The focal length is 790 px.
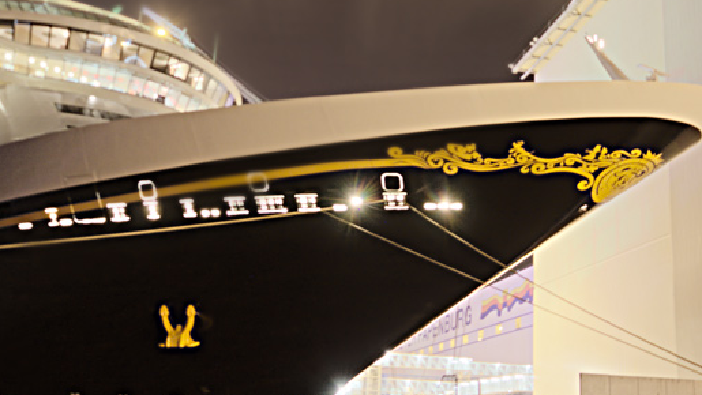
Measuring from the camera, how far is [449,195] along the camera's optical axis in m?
11.5

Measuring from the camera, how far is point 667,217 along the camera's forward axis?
29371 mm

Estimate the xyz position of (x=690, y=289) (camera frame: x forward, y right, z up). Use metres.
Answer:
(26.95, 11.97, -3.25)

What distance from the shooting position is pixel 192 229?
1163 centimetres

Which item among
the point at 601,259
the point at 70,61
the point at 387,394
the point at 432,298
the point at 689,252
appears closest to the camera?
the point at 432,298

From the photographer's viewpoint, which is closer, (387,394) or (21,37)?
(21,37)

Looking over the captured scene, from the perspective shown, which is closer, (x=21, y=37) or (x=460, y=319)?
(x=21, y=37)

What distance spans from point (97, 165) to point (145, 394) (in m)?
4.39

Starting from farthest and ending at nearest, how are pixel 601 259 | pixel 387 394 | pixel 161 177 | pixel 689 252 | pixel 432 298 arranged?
pixel 387 394, pixel 601 259, pixel 689 252, pixel 432 298, pixel 161 177

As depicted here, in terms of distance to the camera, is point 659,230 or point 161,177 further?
point 659,230

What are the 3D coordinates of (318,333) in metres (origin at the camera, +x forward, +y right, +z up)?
(13.24, -0.53, -2.26)

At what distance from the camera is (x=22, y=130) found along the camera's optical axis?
17327 millimetres

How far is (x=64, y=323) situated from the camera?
41.3 ft

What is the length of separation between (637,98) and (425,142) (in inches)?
116

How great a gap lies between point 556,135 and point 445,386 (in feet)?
121

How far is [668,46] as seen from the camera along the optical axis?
98.7 ft

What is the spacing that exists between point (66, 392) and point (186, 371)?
2121 mm

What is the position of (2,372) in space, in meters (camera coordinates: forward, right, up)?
(13.55, -5.71, -2.89)

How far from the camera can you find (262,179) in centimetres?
1110

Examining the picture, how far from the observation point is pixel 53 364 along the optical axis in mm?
13170

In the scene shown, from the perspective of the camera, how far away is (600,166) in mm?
11174

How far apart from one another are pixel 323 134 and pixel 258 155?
0.94 m

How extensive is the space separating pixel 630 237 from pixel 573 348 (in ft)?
22.1
